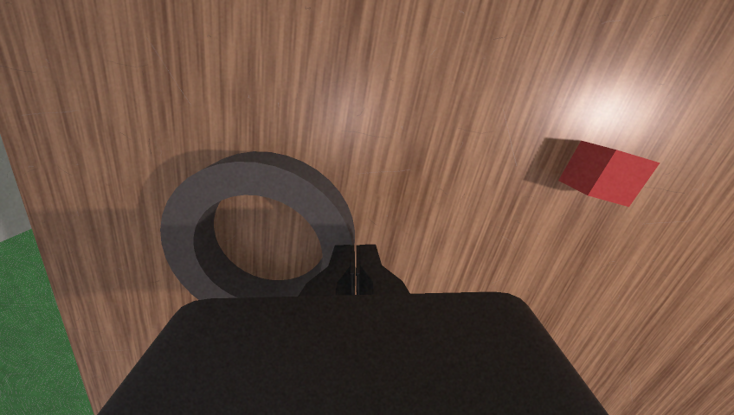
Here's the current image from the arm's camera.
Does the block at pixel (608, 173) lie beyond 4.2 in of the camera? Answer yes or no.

Yes.

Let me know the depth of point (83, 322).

About 8.8 in from the camera.

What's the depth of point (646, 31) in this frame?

5.6 in.

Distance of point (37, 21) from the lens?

5.6 in from the camera.

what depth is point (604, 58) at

5.8 in or so.

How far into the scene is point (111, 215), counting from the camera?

It's about 7.3 in away.

